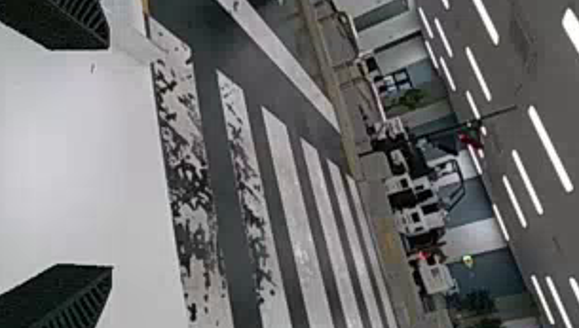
Between pixel (348,72) and pixel (304,302), the lens is nearest to pixel (304,302).
Pixel (431,107) is at a depth of 1498 cm.
The estimated depth of pixel (541,135) from the camera is 586 cm.
Pixel (395,2) has a depth from the camera of 1369 cm.
The Euclidean distance from pixel (304,302) to pixel (395,2) measures 1283 cm.
